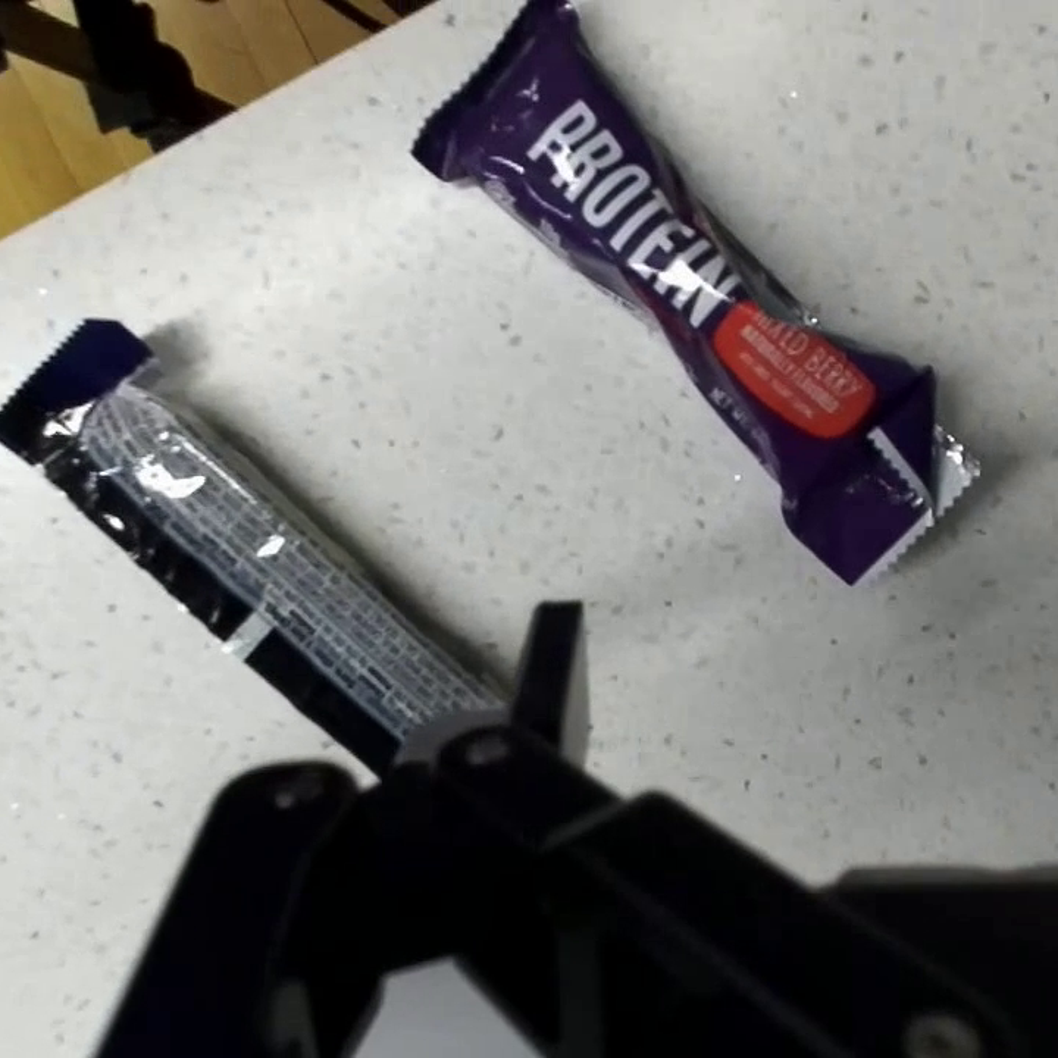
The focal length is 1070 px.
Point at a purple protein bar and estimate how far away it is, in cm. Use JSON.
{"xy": [666, 278], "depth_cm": 22.9}
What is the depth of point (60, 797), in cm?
29.4
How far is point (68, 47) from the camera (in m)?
0.365
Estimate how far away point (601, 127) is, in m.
0.235
